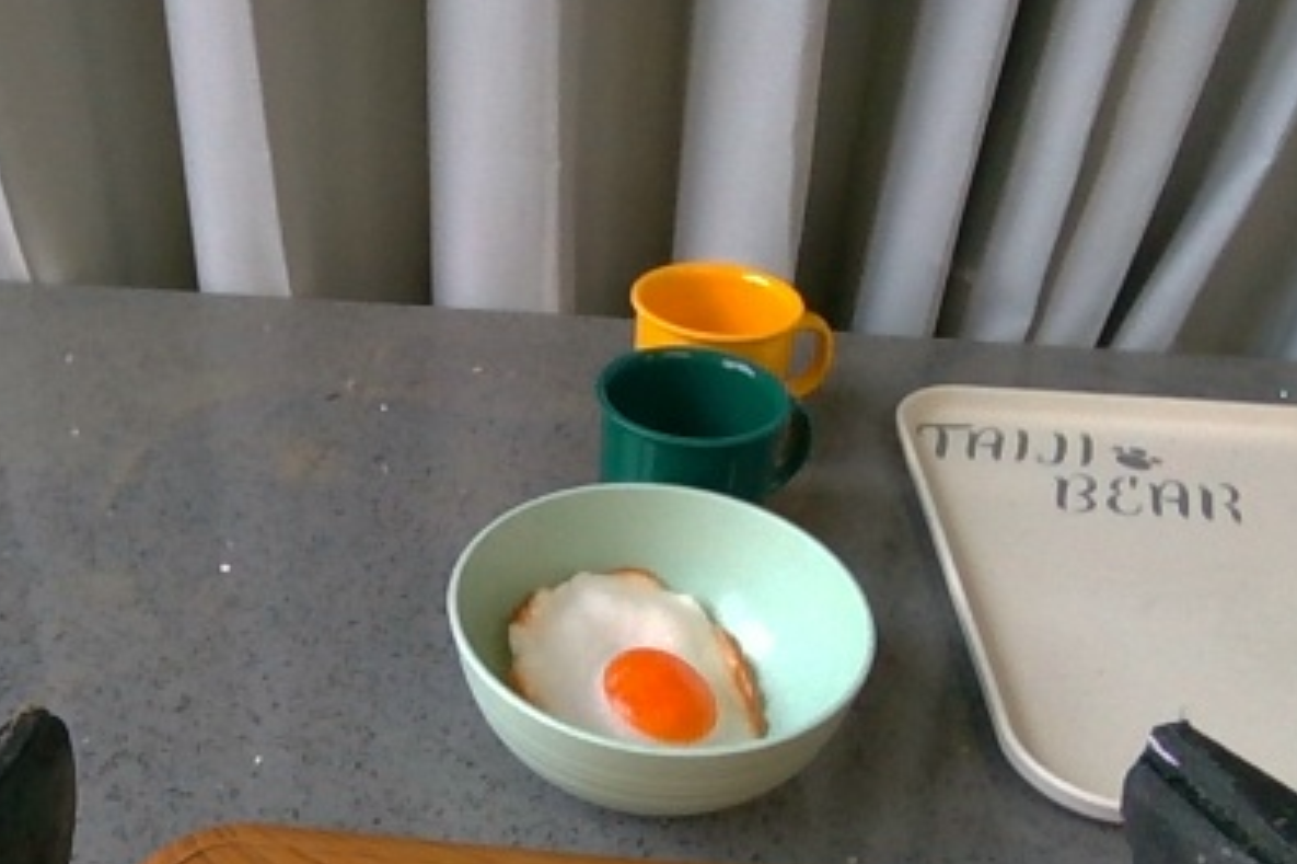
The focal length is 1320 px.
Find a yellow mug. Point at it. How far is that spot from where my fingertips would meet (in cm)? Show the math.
Where the fingertips would meet: at (585, 759), depth ≈ 10.2 cm
Yellow mug: at (724, 307), depth ≈ 61.3 cm
Ahead = object depth - fingertip depth = 61.3 - 10.2 = 51.1 cm
Right of the fingertips ≈ 11.0 cm
Down from the fingertips ≈ -10.3 cm
Distance = √(ahead² + right² + down²) = √(51.1² + 11.0² + (-10.3)²) = 53.3 cm
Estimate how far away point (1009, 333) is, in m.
0.699
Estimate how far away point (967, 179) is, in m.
0.648
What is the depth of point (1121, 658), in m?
0.476
